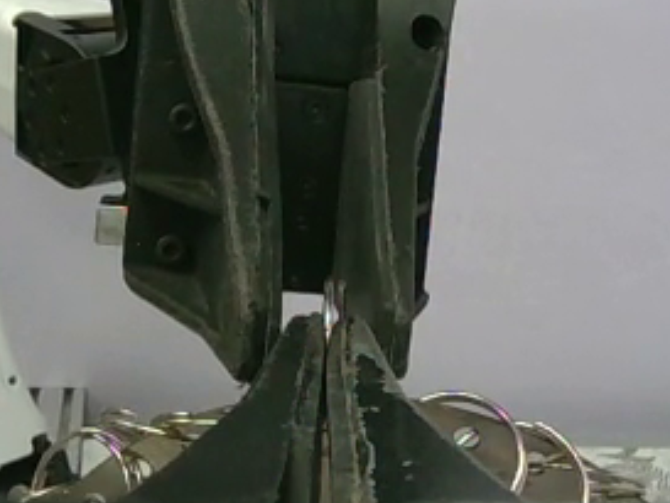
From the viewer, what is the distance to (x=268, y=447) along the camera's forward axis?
0.093 meters

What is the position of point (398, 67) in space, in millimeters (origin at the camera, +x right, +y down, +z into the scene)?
(13, -38, 197)

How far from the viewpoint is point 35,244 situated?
0.815 meters

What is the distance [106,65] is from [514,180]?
600mm

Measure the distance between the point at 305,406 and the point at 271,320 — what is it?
0.164 ft

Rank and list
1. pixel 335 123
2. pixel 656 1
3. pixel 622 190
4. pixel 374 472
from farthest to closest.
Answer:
1. pixel 622 190
2. pixel 656 1
3. pixel 335 123
4. pixel 374 472

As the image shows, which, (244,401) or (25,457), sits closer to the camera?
(244,401)

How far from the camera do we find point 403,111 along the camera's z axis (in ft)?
0.626

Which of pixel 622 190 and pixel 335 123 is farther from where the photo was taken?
pixel 622 190

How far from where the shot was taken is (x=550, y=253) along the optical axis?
35.75 inches

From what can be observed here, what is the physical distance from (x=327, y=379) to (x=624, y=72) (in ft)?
2.594

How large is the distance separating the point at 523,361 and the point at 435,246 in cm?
16.3

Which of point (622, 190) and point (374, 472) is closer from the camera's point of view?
point (374, 472)

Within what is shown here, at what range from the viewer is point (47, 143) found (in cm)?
35.5

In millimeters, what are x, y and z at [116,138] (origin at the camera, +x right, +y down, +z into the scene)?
(-74, -38, 324)

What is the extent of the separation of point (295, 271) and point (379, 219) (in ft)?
0.196

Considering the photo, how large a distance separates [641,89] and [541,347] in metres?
0.267

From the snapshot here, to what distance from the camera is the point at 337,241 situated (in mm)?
211

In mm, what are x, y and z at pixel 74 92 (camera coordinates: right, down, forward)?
(-90, -56, 332)

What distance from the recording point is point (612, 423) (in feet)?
3.293

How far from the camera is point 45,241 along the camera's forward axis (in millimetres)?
815

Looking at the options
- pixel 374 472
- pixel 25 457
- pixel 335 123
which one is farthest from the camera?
pixel 25 457

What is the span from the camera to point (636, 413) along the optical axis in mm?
1005
